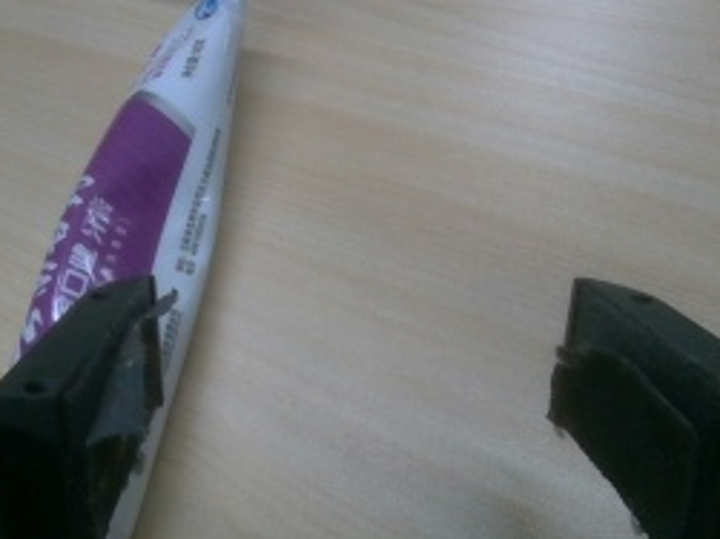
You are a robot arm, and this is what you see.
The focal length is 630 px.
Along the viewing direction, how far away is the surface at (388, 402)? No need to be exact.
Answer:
around 144 millimeters
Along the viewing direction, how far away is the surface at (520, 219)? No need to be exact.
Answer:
around 171 millimeters
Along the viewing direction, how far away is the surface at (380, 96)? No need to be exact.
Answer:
around 202 millimeters
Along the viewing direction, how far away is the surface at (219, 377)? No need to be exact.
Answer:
around 150 millimeters
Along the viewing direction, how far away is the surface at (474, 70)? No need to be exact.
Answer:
around 206 millimeters
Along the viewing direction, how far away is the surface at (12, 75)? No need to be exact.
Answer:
around 225 millimeters
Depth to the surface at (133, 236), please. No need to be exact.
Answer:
around 145 millimeters
